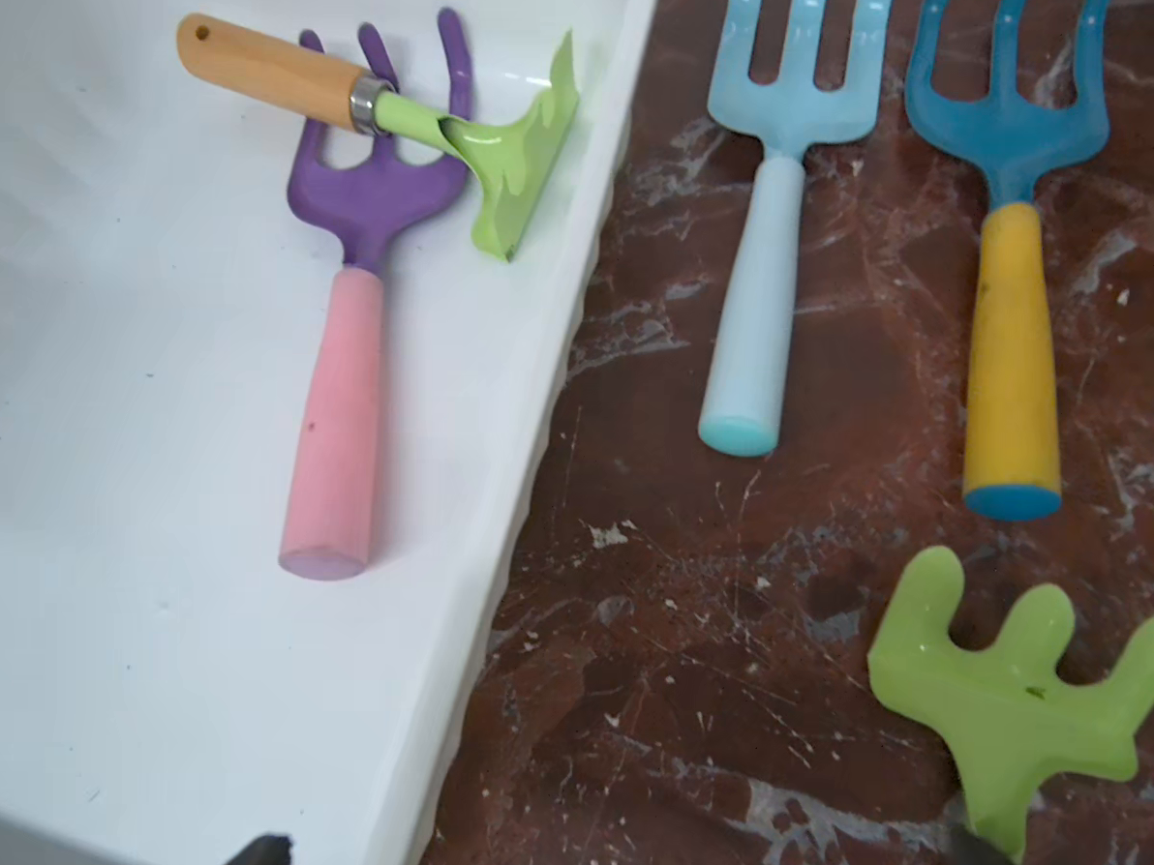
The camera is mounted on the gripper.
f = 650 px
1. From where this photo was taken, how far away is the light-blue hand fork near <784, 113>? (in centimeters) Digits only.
25.2
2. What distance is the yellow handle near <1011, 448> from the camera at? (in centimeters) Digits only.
19.3
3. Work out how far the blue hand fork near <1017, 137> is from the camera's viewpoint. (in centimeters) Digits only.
24.1
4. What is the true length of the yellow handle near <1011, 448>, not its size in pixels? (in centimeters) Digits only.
10.3
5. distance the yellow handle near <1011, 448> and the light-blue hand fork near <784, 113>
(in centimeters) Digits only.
14.7
